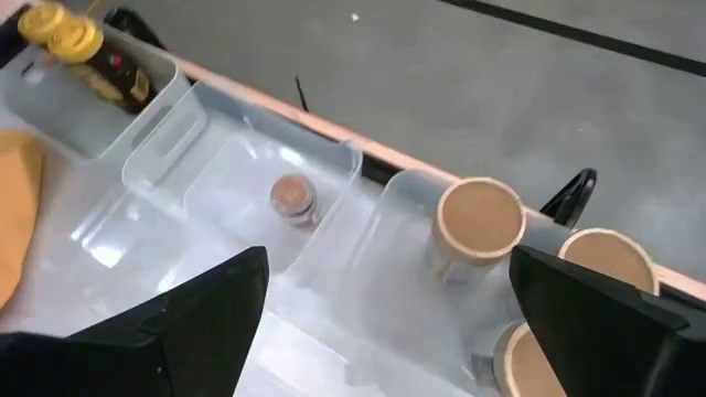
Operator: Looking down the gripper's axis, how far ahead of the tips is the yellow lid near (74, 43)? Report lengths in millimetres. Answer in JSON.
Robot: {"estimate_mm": 296}
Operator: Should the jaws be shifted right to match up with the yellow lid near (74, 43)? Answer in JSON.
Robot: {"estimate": false}
